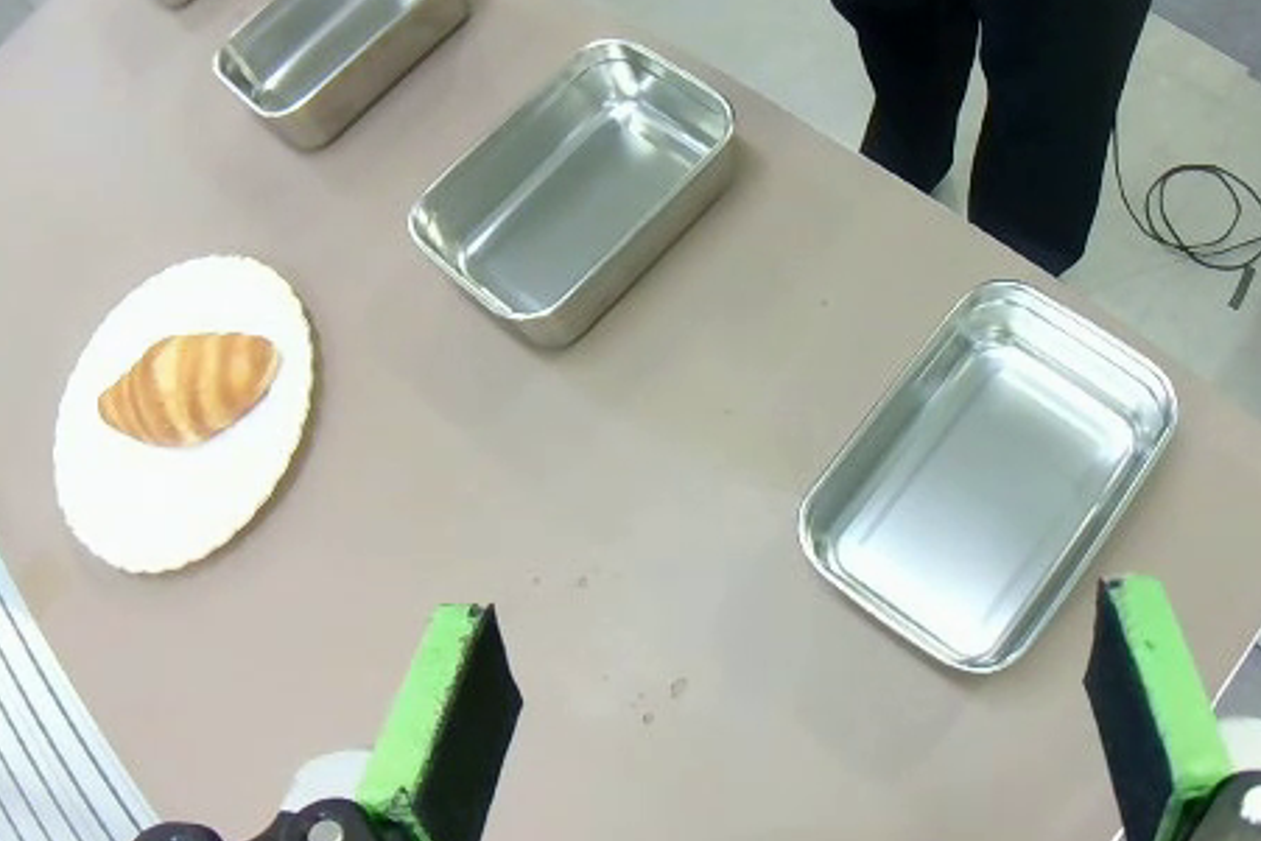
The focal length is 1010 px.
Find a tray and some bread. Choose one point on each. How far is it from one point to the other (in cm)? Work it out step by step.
Tray: pixel (993, 470), depth ≈ 53.0 cm
Bread: pixel (188, 386), depth ≈ 56.3 cm
Offset across the image ≈ 48.6 cm
Depth offset = 56.3 - 53.0 = 3.3 cm
Distance = sqrt(offset across the image^2 + depth offset^2) = sqrt(48.6^2 + 3.3^2) = 48.7 cm
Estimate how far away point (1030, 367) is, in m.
0.543
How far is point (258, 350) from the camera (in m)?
0.580
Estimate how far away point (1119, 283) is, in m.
1.570
